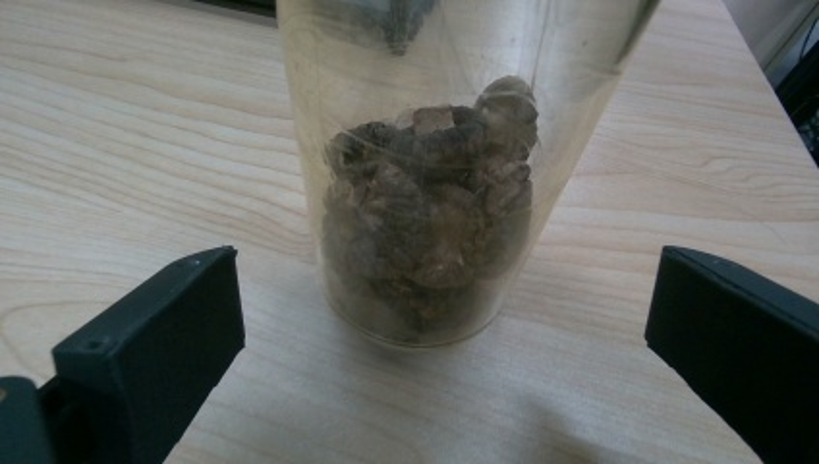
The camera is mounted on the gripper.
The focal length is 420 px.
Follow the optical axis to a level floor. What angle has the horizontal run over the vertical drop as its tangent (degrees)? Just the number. 39
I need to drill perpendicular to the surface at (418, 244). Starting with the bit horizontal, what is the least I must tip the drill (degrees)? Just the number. 13
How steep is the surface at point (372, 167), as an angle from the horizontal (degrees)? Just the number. 79
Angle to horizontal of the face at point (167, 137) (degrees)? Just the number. 0
